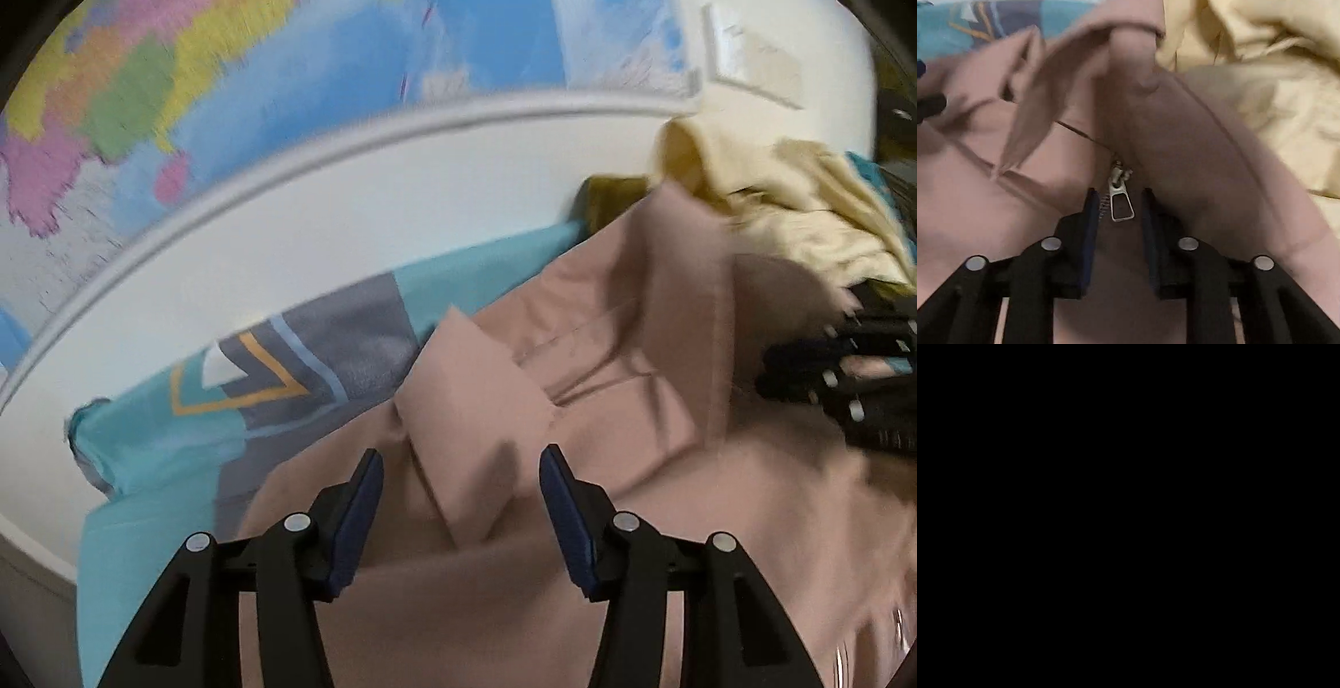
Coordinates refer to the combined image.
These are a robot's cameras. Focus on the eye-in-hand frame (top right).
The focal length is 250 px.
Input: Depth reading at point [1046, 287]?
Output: around 2.4 inches
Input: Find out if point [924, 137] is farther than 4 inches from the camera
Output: yes
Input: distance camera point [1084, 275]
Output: around 2.8 inches
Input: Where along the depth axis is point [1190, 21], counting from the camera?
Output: around 5.2 inches
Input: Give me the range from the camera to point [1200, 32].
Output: around 5.2 inches
